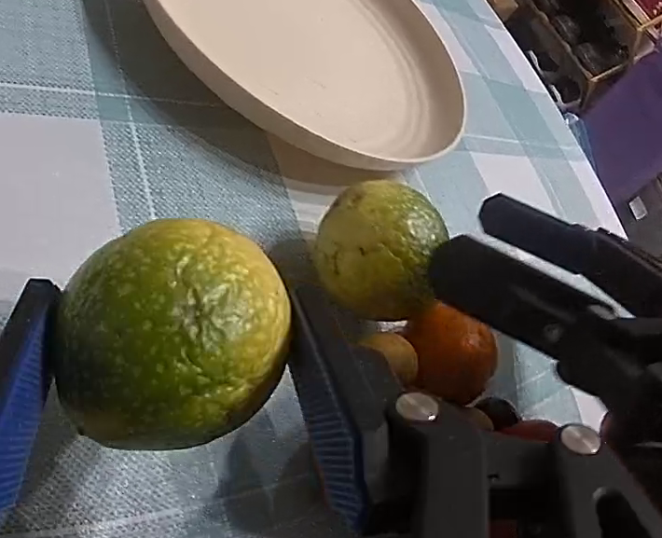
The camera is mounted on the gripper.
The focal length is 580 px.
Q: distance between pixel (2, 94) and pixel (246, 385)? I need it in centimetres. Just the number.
18.8
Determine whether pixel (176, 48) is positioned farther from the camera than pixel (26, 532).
yes
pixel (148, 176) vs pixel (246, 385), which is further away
pixel (148, 176)
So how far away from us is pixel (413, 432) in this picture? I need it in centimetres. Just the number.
8.2
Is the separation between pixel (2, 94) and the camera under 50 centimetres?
yes
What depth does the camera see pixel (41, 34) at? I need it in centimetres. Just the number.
23.5
